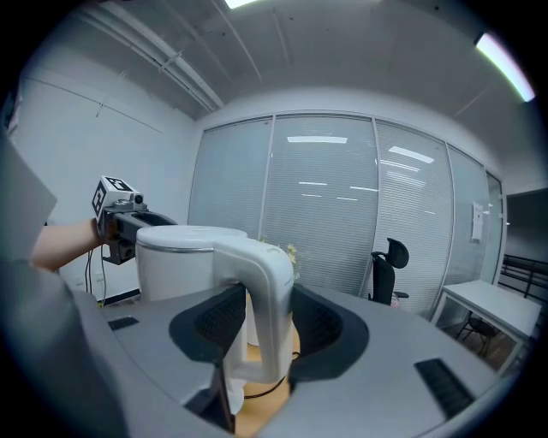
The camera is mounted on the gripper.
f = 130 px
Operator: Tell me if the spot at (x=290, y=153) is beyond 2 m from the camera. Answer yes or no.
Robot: no
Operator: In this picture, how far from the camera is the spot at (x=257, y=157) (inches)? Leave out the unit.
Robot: 51.3
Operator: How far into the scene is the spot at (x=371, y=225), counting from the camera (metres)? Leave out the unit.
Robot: 0.995
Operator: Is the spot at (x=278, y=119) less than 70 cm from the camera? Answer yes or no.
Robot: no
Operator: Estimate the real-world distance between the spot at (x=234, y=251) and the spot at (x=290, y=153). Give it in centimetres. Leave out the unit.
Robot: 132.4
